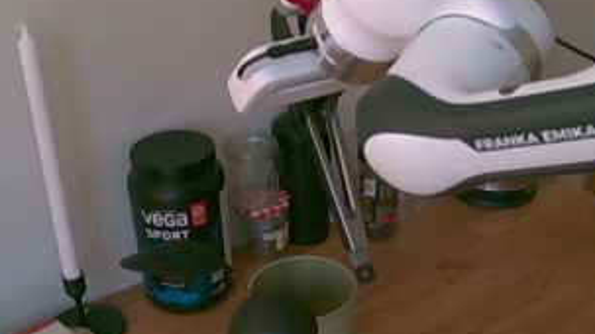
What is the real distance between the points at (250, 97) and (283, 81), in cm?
3.5
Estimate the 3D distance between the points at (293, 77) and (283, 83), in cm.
1.0
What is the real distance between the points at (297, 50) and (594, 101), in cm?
28.1
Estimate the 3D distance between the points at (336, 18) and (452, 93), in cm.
13.4
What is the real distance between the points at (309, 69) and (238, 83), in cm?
6.7
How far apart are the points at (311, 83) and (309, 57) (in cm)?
3.7
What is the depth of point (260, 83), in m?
0.663
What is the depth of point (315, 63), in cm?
67.3
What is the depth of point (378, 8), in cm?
56.0
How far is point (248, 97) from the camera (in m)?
0.682
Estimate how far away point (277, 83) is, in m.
0.666
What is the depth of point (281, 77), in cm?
66.2
